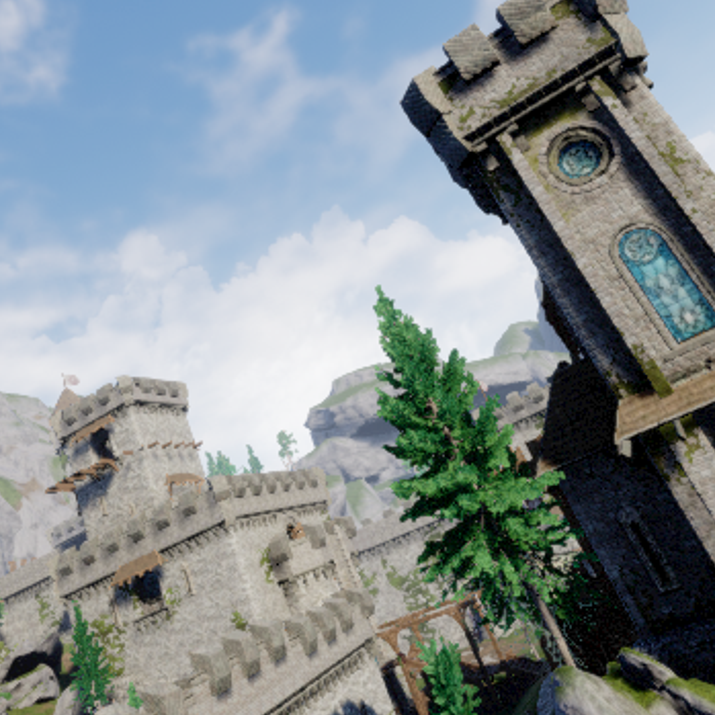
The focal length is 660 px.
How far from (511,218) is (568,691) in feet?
46.9

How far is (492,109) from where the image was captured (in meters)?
23.2

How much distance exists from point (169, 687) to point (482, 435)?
2043cm

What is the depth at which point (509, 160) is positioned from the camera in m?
23.6

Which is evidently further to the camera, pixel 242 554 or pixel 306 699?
pixel 242 554

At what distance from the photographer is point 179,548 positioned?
5780 cm

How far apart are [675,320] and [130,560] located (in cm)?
5204

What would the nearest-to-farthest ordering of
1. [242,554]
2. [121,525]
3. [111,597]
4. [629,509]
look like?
1. [629,509]
2. [242,554]
3. [111,597]
4. [121,525]

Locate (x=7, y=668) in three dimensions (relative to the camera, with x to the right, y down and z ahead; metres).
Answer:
(-34.30, 29.84, 64.14)

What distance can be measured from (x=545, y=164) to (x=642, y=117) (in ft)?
10.8

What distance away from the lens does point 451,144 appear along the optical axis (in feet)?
77.8

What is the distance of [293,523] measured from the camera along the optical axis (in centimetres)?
6636

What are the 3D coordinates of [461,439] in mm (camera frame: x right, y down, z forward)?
(3249, 2496, 22418)

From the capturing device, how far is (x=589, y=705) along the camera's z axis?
1917 centimetres

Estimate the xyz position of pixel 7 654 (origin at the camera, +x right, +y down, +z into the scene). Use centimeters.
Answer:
(-3811, 3164, 7111)

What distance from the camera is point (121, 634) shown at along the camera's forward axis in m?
59.1

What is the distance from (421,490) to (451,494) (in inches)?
43.2

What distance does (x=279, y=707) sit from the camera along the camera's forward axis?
3882 cm

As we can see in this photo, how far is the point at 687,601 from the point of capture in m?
23.1

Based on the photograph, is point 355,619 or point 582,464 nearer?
point 582,464

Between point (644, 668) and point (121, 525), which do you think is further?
point (121, 525)

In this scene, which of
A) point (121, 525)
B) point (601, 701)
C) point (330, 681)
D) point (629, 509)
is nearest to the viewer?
point (601, 701)

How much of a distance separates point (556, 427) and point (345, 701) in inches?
1171
